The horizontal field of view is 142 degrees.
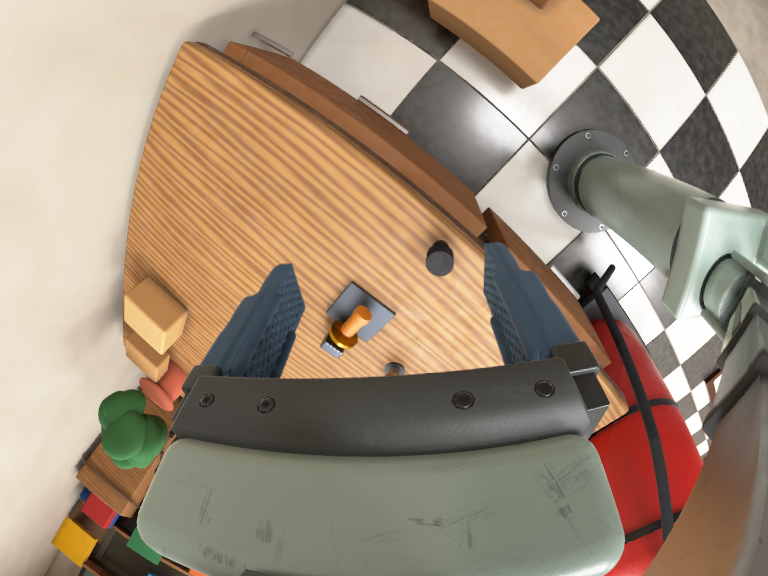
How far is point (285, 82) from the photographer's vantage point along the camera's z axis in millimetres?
651

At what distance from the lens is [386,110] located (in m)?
1.163

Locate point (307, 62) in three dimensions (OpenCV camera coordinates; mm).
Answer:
(-339, -999, 1091)

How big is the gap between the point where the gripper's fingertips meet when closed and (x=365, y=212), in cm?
48.7

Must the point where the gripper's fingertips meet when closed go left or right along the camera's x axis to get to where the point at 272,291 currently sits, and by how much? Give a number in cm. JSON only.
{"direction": "left", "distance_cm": 5.1}

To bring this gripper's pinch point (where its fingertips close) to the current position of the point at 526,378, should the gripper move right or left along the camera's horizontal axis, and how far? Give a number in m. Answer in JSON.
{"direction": "right", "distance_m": 0.028}

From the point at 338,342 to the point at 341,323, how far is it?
0.201ft

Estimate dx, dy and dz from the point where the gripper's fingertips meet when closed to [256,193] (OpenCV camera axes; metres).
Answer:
(-0.289, -0.207, 0.480)

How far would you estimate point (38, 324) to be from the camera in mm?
535

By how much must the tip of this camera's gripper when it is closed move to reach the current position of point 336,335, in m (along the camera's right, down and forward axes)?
(-0.113, 0.116, 0.559)

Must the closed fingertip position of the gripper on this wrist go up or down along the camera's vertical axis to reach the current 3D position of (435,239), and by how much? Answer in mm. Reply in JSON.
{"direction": "up", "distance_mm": 93}

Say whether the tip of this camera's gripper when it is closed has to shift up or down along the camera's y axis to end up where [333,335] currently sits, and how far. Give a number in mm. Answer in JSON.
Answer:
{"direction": "down", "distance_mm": 115}

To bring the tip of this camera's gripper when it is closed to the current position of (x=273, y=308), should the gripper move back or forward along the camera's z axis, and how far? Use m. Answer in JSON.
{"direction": "back", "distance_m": 0.033}

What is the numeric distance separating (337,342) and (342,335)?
0.087 feet

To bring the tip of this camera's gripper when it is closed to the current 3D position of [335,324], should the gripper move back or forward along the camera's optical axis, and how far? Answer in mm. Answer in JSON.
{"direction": "forward", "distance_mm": 581}

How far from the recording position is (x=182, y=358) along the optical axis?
103.7 centimetres

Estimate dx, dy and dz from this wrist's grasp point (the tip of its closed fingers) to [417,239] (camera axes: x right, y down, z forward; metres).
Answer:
(0.066, -0.094, 0.471)

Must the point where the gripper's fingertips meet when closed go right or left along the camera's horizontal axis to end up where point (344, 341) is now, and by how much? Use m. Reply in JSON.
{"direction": "left", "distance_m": 0.095}

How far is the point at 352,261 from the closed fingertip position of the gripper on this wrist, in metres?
0.532

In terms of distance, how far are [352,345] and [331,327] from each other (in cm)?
6.6
